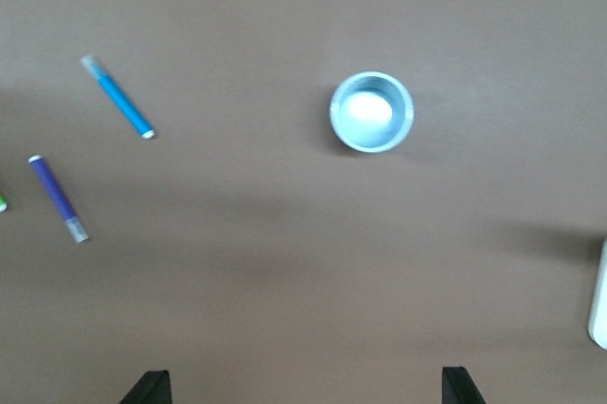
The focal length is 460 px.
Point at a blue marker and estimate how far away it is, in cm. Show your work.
Pixel: (93, 67)
Edges: (84, 55), (151, 137)
Apparent size = √((151 - 84)² + (137 - 55)²) = 106 px
True size ≈ 14.0 cm
Distance from the camera = focal length · true size / apparent size = 460 · 14.0 / 106 = 60.8 cm
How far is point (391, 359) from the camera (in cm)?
66.6
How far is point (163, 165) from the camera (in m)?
0.631
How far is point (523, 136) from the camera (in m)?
0.610
